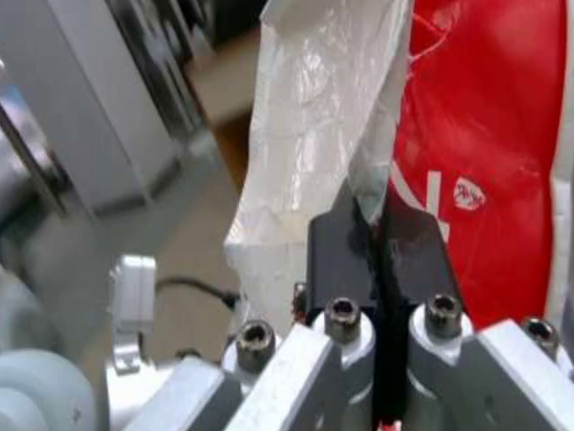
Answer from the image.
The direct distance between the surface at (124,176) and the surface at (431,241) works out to 245.0 cm.
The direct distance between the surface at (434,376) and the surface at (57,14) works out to 237.6 cm.
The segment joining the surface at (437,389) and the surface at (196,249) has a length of 162.6 cm.
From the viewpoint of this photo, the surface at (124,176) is 238.6 cm away.
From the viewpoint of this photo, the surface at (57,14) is 207.6 cm away.
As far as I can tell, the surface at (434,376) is 8.8 cm from the camera.
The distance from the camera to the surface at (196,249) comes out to 167.1 cm.
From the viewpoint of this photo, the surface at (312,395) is 7.5 cm away.
